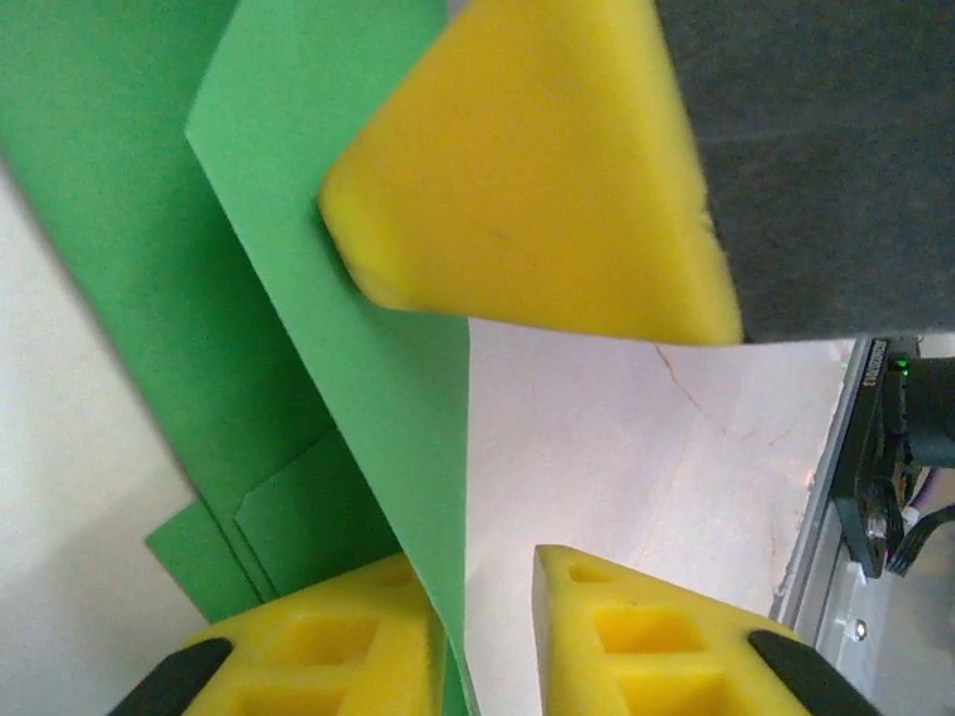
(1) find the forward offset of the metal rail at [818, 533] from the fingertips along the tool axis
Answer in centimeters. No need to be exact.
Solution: It's 13 centimeters.
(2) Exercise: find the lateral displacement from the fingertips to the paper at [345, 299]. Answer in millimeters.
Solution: 17 millimeters to the left or so.
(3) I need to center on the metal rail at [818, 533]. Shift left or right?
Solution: From what I can see, right.
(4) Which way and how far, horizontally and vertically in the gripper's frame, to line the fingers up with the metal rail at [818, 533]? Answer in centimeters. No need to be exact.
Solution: The gripper should go 15 centimeters to the right and 11 centimeters down.
